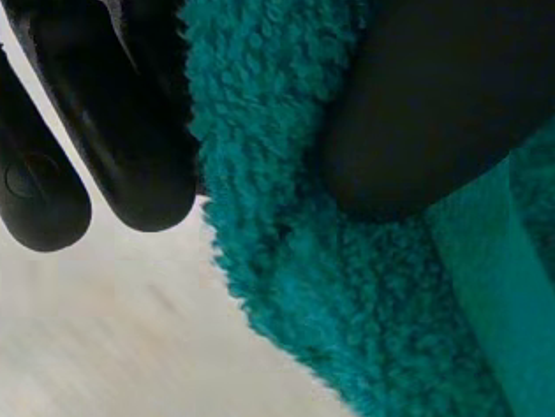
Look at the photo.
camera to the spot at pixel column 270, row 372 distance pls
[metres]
0.550m

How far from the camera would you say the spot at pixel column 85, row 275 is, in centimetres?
63.1cm

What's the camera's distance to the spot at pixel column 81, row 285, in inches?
24.7in

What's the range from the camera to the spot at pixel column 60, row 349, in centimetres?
60.4cm

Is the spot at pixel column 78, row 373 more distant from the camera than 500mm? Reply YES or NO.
YES

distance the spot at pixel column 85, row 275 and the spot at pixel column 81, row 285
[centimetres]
1.0cm

